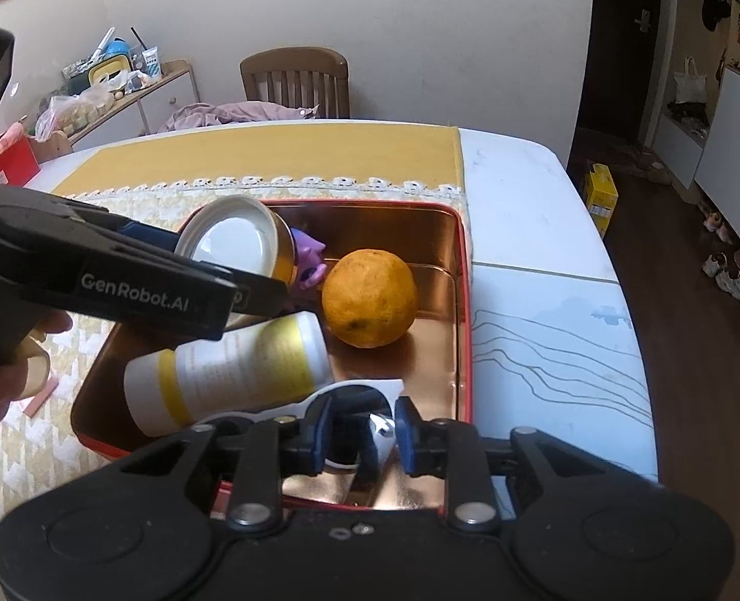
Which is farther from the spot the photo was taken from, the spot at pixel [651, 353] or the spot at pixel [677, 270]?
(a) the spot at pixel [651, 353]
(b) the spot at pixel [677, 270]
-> b
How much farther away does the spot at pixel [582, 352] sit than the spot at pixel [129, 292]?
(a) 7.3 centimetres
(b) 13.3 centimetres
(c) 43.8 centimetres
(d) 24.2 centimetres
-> b
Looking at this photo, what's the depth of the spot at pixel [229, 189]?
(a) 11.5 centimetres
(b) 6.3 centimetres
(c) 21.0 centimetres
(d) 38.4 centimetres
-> d
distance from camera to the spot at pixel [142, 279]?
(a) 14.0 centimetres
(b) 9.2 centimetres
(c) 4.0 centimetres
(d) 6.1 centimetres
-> b
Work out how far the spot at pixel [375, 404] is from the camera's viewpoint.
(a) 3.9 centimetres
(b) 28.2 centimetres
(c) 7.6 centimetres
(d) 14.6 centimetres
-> d
